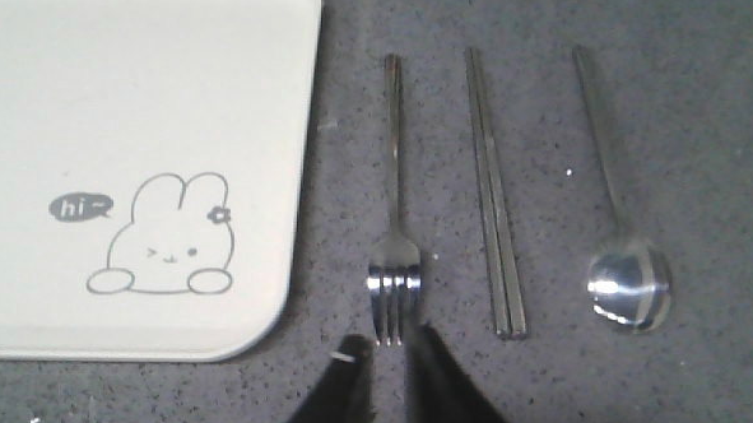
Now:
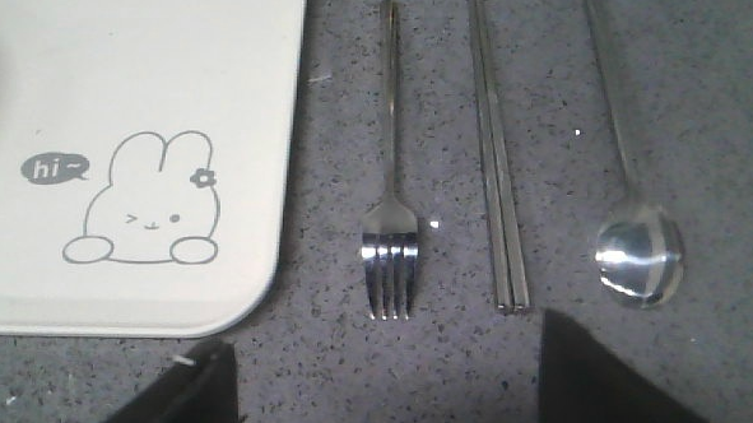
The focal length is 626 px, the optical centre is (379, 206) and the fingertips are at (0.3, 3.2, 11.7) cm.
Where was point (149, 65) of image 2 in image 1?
[169, 113]
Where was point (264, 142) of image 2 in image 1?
[276, 182]
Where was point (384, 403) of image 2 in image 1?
out of view
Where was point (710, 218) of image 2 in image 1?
[696, 250]
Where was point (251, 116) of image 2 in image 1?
[264, 159]
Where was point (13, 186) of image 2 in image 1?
[42, 224]
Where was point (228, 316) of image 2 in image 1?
[240, 342]
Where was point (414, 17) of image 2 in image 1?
[416, 69]
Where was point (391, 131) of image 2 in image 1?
[395, 172]
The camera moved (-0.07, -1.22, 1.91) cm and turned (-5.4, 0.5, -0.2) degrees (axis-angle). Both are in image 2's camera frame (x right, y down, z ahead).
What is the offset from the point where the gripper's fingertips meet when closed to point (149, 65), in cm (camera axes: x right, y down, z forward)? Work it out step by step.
Same point in image 1: (169, 113)
Lens distortion: small
Corrected for the turn = (169, 113) rotated by (5.4, -0.5, 0.2) degrees = (159, 51)
Parallax in y = 51 - 65 = -14 px
Pixels from centre = 51 - 206 = -155 px
Depth = (focal length · move down - pixels from centre · move ahead) / parallax = (626 · (-1.22) - (-155) · 1.91) / (-14) = (-763.72 - (-296.05)) / (-14) = -467.67 / (-14) = 33.4 cm
Right of the camera = (x - centre x) · depth / focal length = (149 - 379) · 33.4 / 626 = -12.3 cm
Down from the camera = (y - centre y) · depth / focal length = (65 - 206) · 33.4 / 626 = -7.5 cm
Offset = (right, down, depth) - fingertips = (-12.3, -7.5, 33.4) - (0.3, 3.2, 11.7) = (-12.6, -10.7, 21.7) cm
Between the fingers? no
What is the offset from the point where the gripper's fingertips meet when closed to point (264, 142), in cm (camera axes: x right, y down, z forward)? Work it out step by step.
Same point in image 1: (276, 182)
Lens distortion: small
Corrected for the turn = (276, 182) rotated by (5.4, -0.5, 0.2) degrees = (270, 122)
Parallax in y = 122 - 142 = -20 px
Pixels from centre = 122 - 206 = -84 px
Depth = (focal length · move down - pixels from centre · move ahead) / parallax = (626 · (-1.22) - (-84) · 1.91) / (-20) = (-763.72 - (-160.44)) / (-20) = -603.28 / (-20) = 30.2 cm
Right of the camera = (x - centre x) · depth / focal length = (264 - 379) · 30.2 / 626 = -5.5 cm
Down from the camera = (y - centre y) · depth / focal length = (142 - 206) · 30.2 / 626 = -3.1 cm
Offset = (right, down, depth) - fingertips = (-5.5, -3.1, 30.2) - (0.3, 3.2, 11.7) = (-5.8, -6.3, 18.5) cm
Between the fingers? no
